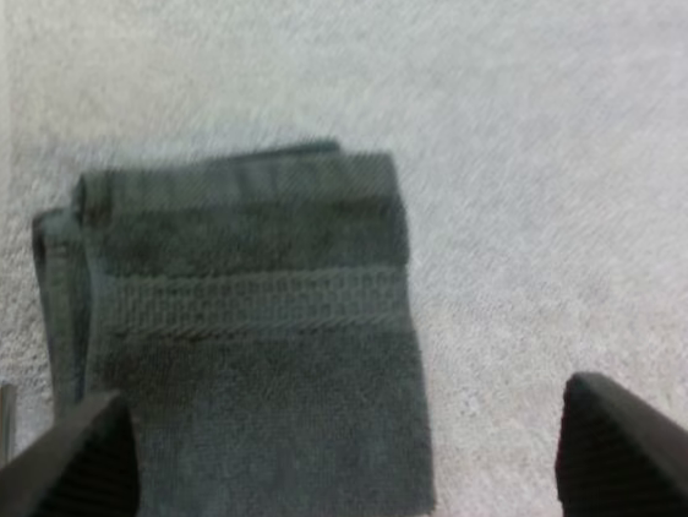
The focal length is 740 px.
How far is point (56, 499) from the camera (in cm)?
7.5
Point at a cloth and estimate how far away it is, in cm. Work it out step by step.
Location: (231, 293)
Opposite edges: (51, 367), (411, 326)
Apparent span = sqrt((411 - 51)^2 + (367 - 326)^2) = 362 px
Physical span ≈ 14.4 cm
Distance from the camera = focal length * physical span / apparent span = 740 * 14.4 / 362 = 29.4 cm
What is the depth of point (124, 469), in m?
0.097
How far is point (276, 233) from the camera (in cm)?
30.6
